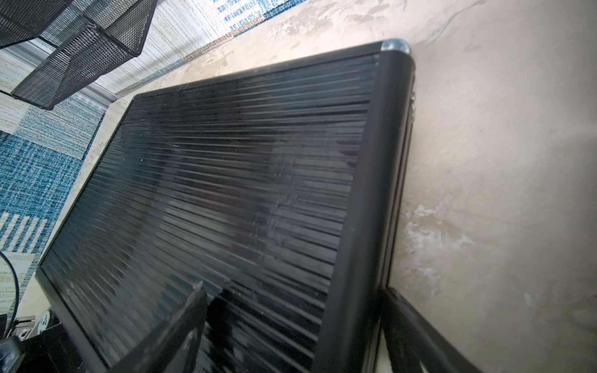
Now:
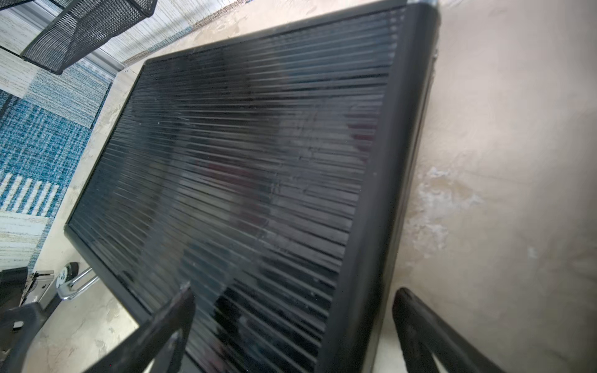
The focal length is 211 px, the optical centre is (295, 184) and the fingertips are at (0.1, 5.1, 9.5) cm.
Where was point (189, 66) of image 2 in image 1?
[177, 101]
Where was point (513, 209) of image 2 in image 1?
[504, 251]
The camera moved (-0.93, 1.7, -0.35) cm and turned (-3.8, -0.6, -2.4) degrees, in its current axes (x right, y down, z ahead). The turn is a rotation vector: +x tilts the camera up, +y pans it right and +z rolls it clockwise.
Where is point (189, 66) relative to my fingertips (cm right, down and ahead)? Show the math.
Match in image 1: (177, 101)
Lens distortion: small, but non-square pixels can throw off triangulation
Estimated depth ≈ 21.0 cm
Right of the camera ≈ -10.5 cm
Down from the camera ≈ -11.0 cm
From the fingertips = (right, down, depth) - fingertips = (-10.5, -11.0, 21.0) - (0.1, 5.1, 9.5) = (-10.6, -16.1, 11.5) cm
Is that point where the fingertips would close? no
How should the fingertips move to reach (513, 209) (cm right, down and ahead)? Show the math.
Match in image 1: (504, 251)
Lens distortion: small
With the camera's turn undone = (504, 251) rotated by (3.8, 0.6, 2.4) degrees = (501, 245)
Disparity in y = 245 - 209 = 36 px
Pixels from centre = 245 - 184 = 61 px
Depth = (focal length * move down - pixels from centre * move ahead) / disparity = (211 * 1.7 - 61 * (-0.35)) / 36 = (358.7 - (-21.35)) / 36 = 380.05 / 36 = 10.6 cm
Right of the camera ≈ 11.1 cm
Down from the camera ≈ 1.2 cm
From the fingertips = (right, down, depth) - fingertips = (11.1, 1.2, 10.6) - (0.1, 5.1, 9.5) = (11.0, -3.9, 1.1) cm
Is that point where the fingertips would close? no
